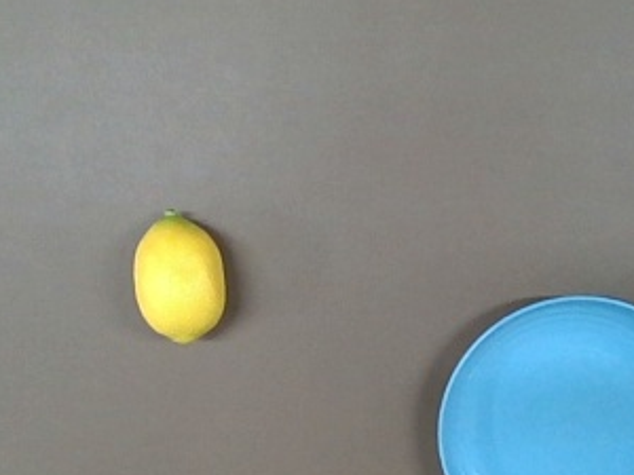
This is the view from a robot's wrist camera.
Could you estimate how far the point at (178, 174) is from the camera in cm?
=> 60.5 centimetres
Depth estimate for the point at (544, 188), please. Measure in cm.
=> 59.1 centimetres
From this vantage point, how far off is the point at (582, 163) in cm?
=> 58.8 centimetres
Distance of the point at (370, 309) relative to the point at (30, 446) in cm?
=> 28.3 centimetres
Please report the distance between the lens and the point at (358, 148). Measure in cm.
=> 59.7 centimetres
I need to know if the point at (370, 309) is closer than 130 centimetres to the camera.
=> Yes
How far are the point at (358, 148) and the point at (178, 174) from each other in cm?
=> 13.2 centimetres
